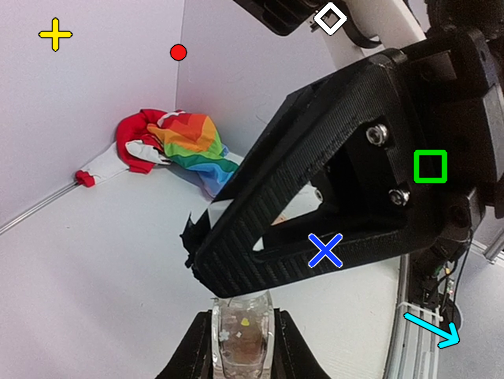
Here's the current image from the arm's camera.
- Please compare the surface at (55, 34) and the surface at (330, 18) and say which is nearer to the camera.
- The surface at (330, 18)
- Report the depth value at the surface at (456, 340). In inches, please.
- 12.9 inches
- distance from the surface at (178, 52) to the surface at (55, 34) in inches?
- 15.9 inches
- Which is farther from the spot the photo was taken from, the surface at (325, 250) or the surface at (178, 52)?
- The surface at (178, 52)
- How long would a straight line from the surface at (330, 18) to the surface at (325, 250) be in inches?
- 3.5 inches
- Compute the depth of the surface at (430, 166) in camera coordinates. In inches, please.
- 2.7 inches
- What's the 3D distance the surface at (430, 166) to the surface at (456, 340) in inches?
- 20.1 inches
